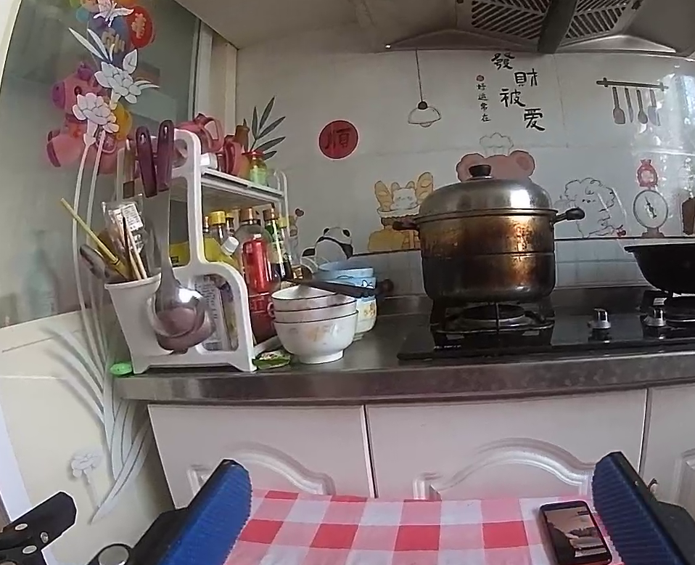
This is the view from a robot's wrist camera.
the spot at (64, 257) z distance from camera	26.3 in
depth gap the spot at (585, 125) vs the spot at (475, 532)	19.4 in
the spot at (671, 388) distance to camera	19.6 in
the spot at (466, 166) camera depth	41.8 in
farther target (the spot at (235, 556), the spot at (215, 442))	The spot at (215, 442)
